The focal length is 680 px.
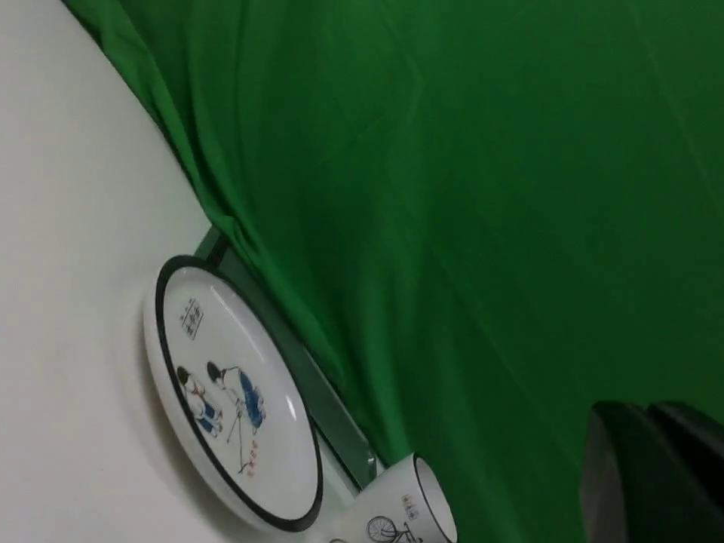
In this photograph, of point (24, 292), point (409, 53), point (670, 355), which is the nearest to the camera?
point (24, 292)

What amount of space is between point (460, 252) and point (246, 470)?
0.328 metres

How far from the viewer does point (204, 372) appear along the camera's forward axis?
16.96 inches

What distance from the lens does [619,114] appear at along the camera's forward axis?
62.9 cm

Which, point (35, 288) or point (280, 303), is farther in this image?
point (280, 303)

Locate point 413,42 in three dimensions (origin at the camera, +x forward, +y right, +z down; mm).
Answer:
(599, 45, -200)

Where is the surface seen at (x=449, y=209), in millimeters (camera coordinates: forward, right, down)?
(652, 84, -60)

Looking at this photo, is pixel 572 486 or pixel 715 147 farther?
pixel 572 486

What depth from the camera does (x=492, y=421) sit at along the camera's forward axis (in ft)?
2.409

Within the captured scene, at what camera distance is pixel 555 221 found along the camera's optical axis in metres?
0.662

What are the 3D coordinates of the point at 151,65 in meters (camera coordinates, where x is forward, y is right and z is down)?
(0.583, -0.177, -0.173)

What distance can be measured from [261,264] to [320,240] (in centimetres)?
6.3

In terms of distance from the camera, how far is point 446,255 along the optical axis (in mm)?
667

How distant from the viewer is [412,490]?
1.652ft

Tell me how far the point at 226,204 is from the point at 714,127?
1.506 ft

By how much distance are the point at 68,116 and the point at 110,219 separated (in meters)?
0.077

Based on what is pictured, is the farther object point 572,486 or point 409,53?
point 572,486

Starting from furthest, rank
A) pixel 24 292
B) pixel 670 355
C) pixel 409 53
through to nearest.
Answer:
pixel 670 355 → pixel 409 53 → pixel 24 292

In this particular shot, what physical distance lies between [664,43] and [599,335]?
289 millimetres

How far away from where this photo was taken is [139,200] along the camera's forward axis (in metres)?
0.487

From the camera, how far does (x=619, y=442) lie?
100 millimetres

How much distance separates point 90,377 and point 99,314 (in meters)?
0.046

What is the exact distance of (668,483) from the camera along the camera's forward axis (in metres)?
0.090
